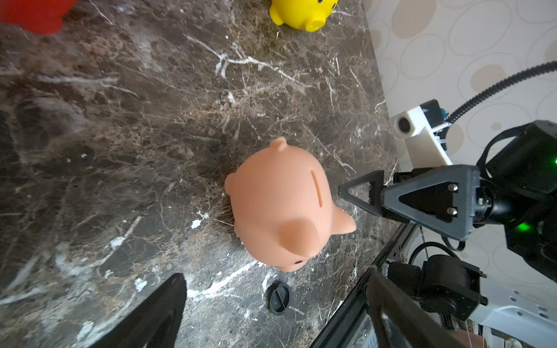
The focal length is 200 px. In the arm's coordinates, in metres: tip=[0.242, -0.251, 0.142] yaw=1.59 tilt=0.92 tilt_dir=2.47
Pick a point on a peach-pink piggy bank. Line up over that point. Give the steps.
Peach-pink piggy bank: at (287, 215)
Spot straight below the gripper: (190, 248)
Error right in the picture ≈ 0.046 m
Error up in the picture ≈ 0.030 m
Picture right, in the arm's axes = (cos(yaw), sin(yaw)) = (cos(1.59), sin(1.59)) = (-0.019, 1.000)
Picture up, in the arm's axes = (-sin(yaw), cos(yaw)) = (-1.000, -0.019)
Move = error right × picture right + error up × picture up = 0.046 × (-0.019, 1.000) + 0.030 × (-1.000, -0.019) = (-0.031, 0.045) m
Target = tip + move = (0.242, -0.251) + (-0.031, 0.045) = (0.211, -0.206) m
Length of the move = √((-0.031)² + 0.045²) = 0.055 m
Already lined up (within 0.02 m)? 0.055 ≥ 0.02, so no
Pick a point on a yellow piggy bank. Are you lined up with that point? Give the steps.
Yellow piggy bank: at (302, 13)
Spot straight below the gripper: (190, 248)
Error right in the picture ≈ 0.117 m
Error up in the picture ≈ 0.300 m
Picture right, in the arm's axes = (cos(yaw), sin(yaw)) = (cos(1.59), sin(1.59)) = (-0.019, 1.000)
Picture up, in the arm's axes = (-sin(yaw), cos(yaw)) = (-1.000, -0.019)
Move = error right × picture right + error up × picture up = 0.117 × (-0.019, 1.000) + 0.300 × (-1.000, -0.019) = (-0.302, 0.111) m
Target = tip + move = (0.242, -0.251) + (-0.302, 0.111) = (-0.060, -0.140) m
Length of the move = √((-0.302)² + 0.111²) = 0.322 m
Lined up (within 0.02 m)? 0.322 ≥ 0.02, so no
